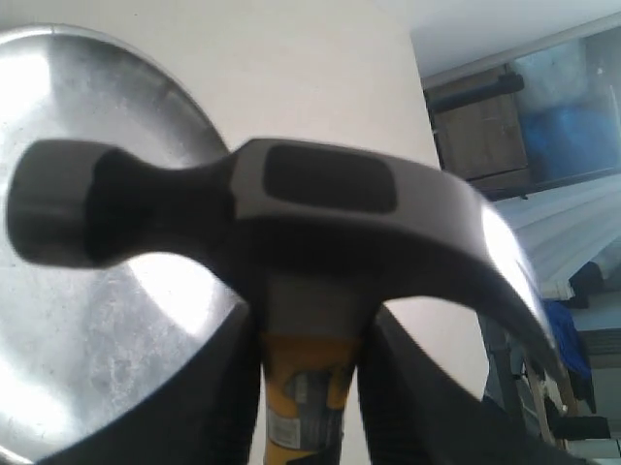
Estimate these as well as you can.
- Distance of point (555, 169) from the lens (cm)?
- 340.3 cm
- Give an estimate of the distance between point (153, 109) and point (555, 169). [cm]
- 363.8 cm
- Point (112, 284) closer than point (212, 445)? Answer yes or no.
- no
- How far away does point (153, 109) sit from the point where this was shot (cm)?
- 26.6 cm
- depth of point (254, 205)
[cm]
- 6.8 cm
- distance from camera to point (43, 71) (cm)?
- 21.0 cm
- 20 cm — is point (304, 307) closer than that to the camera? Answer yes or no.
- yes
